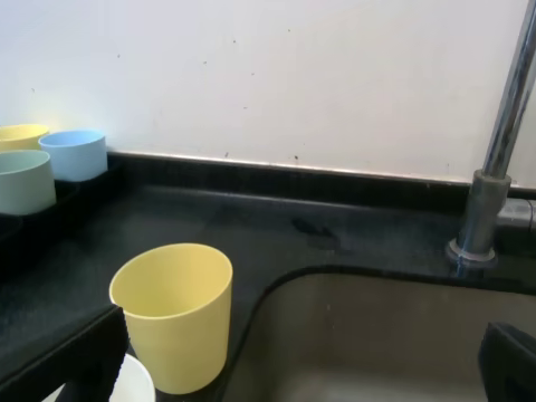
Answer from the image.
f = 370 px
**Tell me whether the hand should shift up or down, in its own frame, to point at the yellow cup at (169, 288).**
down

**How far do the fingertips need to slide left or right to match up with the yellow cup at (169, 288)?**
left by 4.1 in

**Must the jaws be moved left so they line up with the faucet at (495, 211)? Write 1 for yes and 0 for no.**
0

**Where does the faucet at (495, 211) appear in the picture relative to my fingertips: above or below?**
above

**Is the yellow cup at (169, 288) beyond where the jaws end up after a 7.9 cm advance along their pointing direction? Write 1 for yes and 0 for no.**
1

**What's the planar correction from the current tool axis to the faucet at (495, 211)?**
right by 7.6 in; down by 4.2 in

